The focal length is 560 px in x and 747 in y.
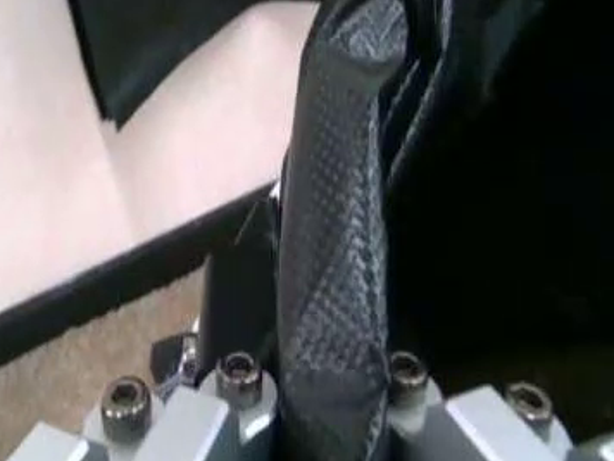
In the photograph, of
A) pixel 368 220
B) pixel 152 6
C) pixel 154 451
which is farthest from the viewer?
pixel 152 6

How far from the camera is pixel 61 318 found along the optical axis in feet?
1.795

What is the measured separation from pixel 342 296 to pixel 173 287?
53.6cm

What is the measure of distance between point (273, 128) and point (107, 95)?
22.7cm

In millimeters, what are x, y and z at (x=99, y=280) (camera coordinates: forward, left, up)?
(553, 214, -39)

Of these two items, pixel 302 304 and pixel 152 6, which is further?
pixel 152 6

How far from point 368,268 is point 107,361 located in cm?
51.2

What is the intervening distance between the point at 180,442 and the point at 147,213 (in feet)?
1.645

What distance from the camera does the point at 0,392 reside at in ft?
1.707

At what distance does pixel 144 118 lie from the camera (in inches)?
19.58

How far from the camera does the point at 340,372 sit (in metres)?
0.089

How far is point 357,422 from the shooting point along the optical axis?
87mm

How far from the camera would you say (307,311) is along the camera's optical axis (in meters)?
0.092

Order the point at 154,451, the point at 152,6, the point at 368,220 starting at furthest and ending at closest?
1. the point at 152,6
2. the point at 368,220
3. the point at 154,451

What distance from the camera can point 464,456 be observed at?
0.257 ft

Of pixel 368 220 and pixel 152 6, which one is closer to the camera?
pixel 368 220

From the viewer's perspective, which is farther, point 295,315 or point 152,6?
point 152,6

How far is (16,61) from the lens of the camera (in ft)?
1.339

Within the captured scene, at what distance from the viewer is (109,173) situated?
50.6cm

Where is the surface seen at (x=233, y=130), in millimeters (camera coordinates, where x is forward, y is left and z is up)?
(561, 75, 76)

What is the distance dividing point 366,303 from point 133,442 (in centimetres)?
4.1

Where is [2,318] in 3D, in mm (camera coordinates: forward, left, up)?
(513, 297, -65)
